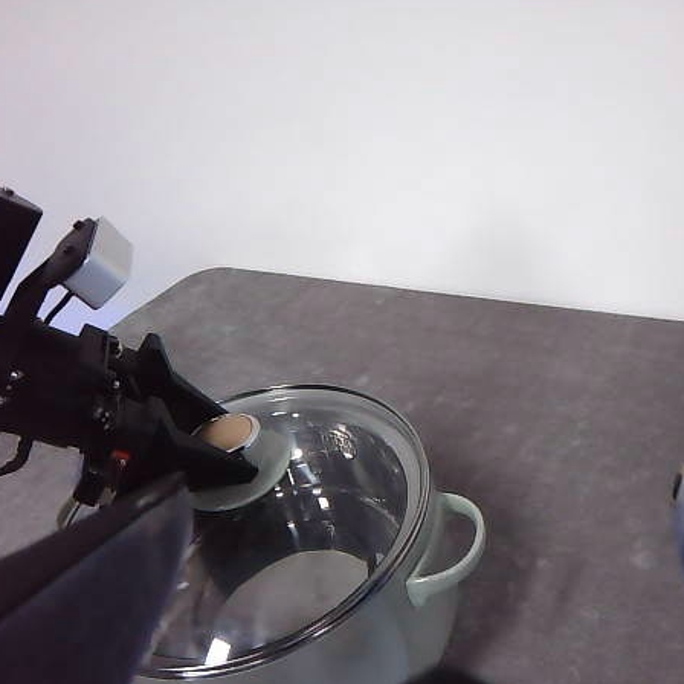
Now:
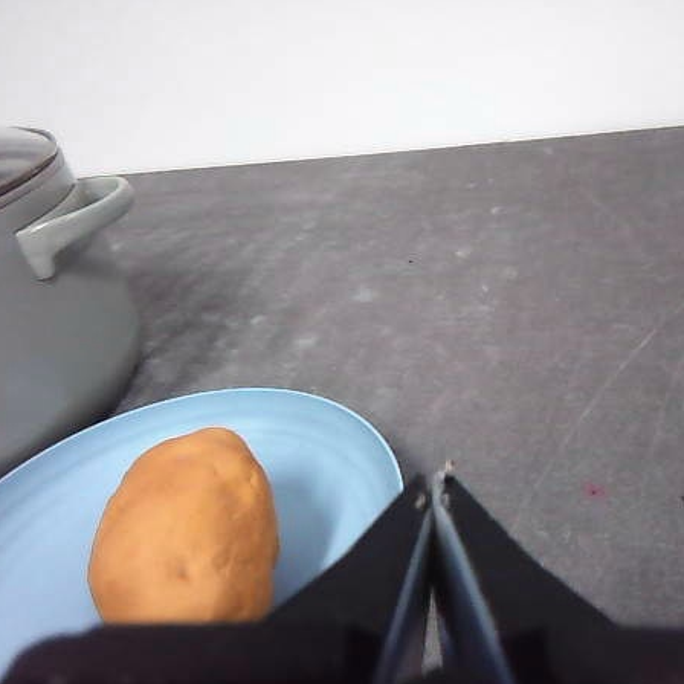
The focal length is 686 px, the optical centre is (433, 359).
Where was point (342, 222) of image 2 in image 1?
[615, 428]
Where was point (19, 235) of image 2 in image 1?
[409, 582]
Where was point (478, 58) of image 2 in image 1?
out of view
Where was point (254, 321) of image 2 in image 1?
[539, 564]
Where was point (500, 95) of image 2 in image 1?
out of view
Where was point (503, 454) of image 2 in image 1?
out of view
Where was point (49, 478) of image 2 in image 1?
out of view
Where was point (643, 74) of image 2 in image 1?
out of view
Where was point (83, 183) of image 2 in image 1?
[441, 497]
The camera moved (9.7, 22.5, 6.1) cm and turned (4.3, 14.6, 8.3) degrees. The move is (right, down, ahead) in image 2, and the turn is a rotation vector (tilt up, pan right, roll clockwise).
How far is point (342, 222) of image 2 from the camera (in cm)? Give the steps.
Same point in image 1: (615, 428)
Lens distortion: small
Without the rotation = (615, 428) rotated by (-4.3, -14.6, -8.3) degrees = (449, 463)
Parallax in y = 463 - 222 = 241 px
Pixels from centre = 463 - 359 = 104 px
Depth = (focal length · move down - pixels from centre · move ahead) / parallax = (686 · 22.5 - 104 · 6.1) / 241 = (15435 - 634.4) / 241 = 14800.6 / 241 = 61.4 cm
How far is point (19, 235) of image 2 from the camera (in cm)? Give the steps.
Same point in image 1: (409, 582)
Lens distortion: small
Without the rotation = (409, 582) rotated by (-4.3, -14.6, -8.3) degrees = (265, 664)
Parallax in y = 664 - 235 = 429 px
Pixels from centre = 664 - 359 = 305 px
Depth = (focal length · move down - pixels from centre · move ahead) / parallax = (686 · 22.5 - 305 · 6.1) / 429 = (15435 - 1860.5) / 429 = 13574.5 / 429 = 31.6 cm
